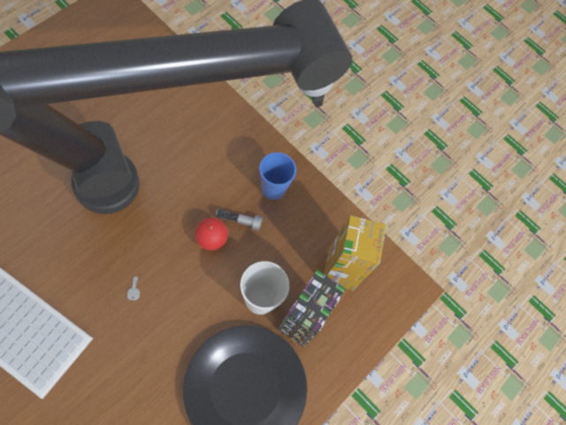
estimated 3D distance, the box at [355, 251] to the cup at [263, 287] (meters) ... 0.24
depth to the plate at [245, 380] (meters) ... 1.04
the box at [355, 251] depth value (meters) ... 0.95
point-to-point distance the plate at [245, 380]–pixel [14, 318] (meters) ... 0.44
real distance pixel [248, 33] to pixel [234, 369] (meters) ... 0.60
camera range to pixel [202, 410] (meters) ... 1.01
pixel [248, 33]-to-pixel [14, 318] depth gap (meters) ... 0.17
